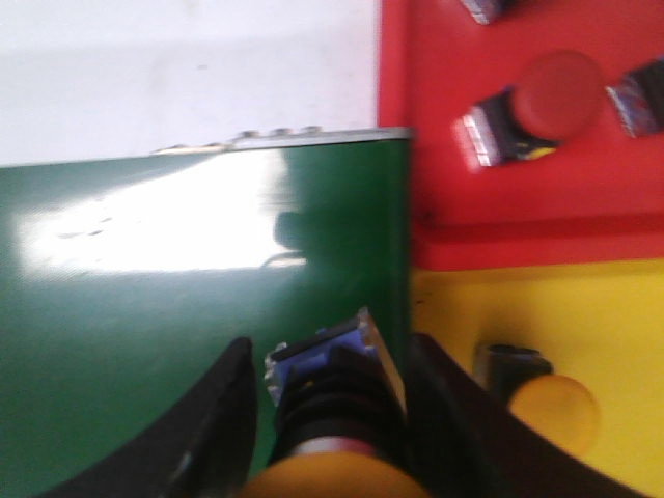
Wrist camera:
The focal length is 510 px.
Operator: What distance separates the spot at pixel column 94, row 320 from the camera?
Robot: 21.9 centimetres
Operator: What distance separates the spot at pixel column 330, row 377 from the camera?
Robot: 10.9 centimetres
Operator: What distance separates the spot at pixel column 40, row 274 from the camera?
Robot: 21.8 centimetres
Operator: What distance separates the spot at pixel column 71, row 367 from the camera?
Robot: 21.9 centimetres
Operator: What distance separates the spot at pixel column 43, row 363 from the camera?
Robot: 21.9 centimetres
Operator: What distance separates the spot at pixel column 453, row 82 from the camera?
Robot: 28.8 centimetres
